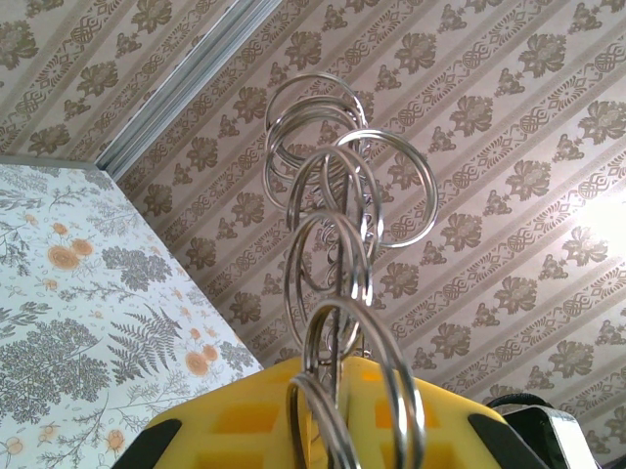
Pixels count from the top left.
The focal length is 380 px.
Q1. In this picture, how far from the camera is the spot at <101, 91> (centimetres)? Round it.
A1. Around 62 centimetres.

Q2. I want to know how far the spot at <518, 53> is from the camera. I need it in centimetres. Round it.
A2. Around 61 centimetres.

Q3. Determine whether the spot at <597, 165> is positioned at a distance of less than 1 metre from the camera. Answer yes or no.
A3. Yes.

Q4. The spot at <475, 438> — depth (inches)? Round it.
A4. Around 2 inches.

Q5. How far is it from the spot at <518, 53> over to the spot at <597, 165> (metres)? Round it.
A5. It comes to 0.22 metres.

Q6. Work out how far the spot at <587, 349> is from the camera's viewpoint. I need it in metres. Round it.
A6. Depth: 0.63 metres.

